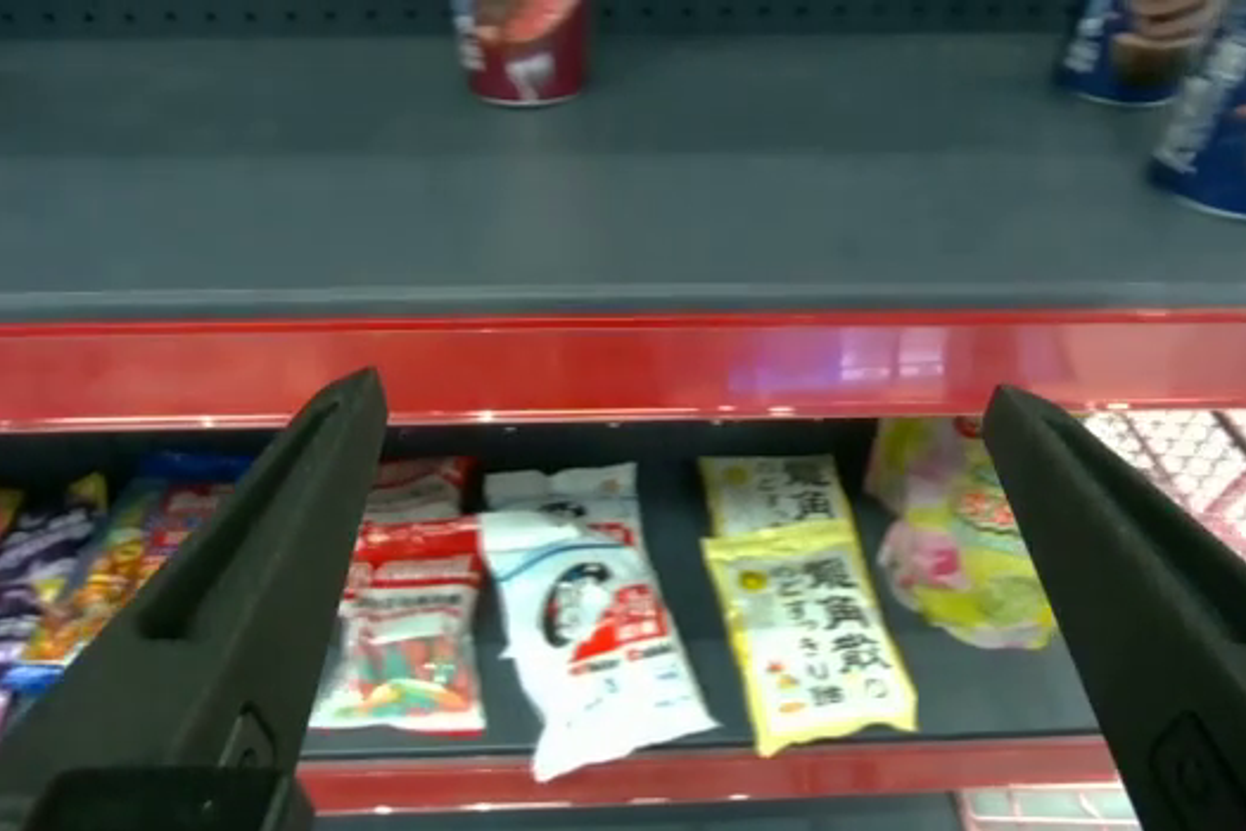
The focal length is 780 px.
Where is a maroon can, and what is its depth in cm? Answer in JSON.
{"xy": [520, 34], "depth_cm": 38.7}
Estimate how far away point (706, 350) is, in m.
0.286
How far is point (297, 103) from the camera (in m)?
0.414
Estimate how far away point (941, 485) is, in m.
0.600
